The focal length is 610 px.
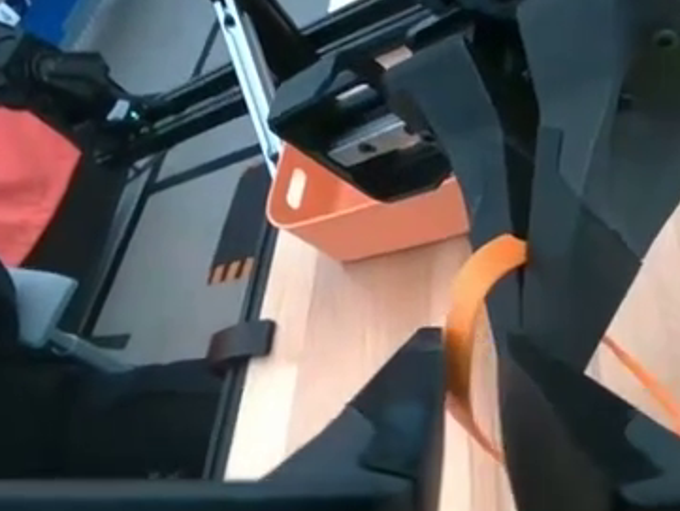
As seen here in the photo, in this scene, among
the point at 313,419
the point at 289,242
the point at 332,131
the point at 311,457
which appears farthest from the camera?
the point at 289,242

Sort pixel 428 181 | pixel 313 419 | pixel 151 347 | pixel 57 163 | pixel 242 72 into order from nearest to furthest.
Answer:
pixel 428 181
pixel 313 419
pixel 242 72
pixel 151 347
pixel 57 163

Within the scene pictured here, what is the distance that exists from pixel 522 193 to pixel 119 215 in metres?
2.445

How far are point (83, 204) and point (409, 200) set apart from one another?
2.194m

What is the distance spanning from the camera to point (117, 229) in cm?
237.3

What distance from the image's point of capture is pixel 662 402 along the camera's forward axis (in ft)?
0.826

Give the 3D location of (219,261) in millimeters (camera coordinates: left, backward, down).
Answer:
(359, -1933, 17)

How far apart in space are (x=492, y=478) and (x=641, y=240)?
7.53 inches

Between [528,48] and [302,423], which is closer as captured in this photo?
[528,48]

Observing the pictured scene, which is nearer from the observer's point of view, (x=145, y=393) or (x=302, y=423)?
(x=302, y=423)

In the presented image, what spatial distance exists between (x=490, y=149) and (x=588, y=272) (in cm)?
3.5

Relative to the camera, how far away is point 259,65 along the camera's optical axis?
51.6 cm

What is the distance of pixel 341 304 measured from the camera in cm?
40.0

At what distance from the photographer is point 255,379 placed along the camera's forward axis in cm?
41.0

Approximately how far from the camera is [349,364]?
1.215 feet

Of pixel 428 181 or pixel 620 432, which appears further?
pixel 428 181

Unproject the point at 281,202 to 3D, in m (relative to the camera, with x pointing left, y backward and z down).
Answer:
(0.036, -0.407, -0.034)

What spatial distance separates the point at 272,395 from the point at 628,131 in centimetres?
31.0

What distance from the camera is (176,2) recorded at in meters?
3.377

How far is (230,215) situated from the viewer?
2.032m

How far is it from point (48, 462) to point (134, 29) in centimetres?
320.8

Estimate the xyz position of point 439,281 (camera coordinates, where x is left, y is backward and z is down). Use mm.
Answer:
(-61, -363, 16)

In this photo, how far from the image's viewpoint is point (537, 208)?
0.117 meters
